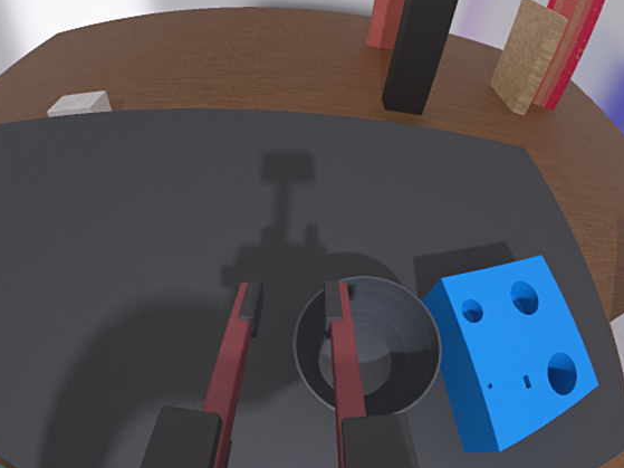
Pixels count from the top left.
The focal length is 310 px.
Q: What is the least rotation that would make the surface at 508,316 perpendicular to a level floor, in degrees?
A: 90
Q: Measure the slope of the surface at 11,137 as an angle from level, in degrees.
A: 0
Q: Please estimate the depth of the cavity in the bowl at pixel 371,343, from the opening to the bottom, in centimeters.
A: 5.0
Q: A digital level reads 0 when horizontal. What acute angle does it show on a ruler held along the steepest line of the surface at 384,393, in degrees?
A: 59
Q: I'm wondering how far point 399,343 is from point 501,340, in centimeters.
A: 8.5
